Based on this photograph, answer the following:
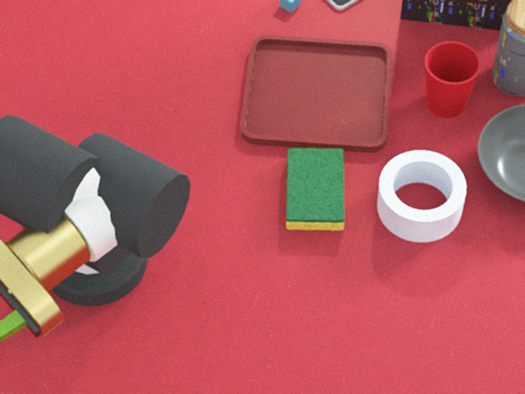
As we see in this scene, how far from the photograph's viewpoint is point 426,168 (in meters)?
1.674

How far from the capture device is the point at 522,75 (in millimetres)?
1735

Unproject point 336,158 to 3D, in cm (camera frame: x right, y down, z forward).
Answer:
(9.6, -5.0, 169.5)

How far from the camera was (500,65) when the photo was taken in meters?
1.746

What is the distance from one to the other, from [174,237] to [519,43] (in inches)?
20.11

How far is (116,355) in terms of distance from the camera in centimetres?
156.5

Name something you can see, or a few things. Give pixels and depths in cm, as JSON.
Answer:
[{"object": "sponge", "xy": [315, 189], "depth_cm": 166.8}]

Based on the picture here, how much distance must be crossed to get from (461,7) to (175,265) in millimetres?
553

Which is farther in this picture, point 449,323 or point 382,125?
point 382,125

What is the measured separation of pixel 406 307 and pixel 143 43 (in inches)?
21.63

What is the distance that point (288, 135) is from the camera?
5.719 ft

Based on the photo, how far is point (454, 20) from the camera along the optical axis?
1843 mm

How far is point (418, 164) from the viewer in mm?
1668

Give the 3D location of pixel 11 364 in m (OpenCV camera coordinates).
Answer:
(-0.300, 0.200, 1.560)

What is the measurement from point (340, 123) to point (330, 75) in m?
0.085

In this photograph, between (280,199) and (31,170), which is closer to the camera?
(31,170)

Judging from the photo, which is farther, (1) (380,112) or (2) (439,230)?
(1) (380,112)

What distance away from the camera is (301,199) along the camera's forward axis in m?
1.660
